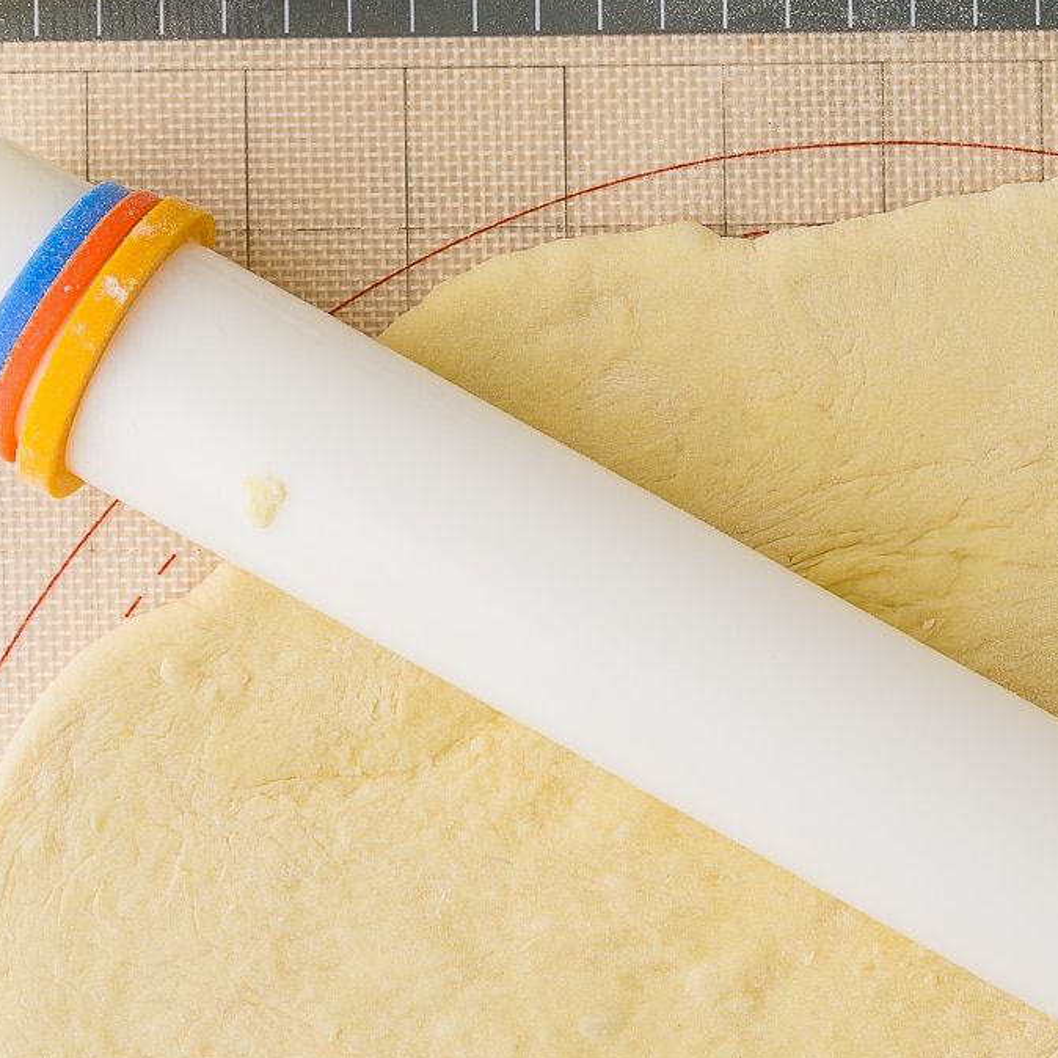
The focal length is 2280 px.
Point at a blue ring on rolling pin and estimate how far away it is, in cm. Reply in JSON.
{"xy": [29, 303], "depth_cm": 34.4}
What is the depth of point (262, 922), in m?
0.370
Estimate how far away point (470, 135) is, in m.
0.400
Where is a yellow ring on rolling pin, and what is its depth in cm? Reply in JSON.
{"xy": [96, 339], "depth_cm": 34.4}
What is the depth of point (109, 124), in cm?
40.2
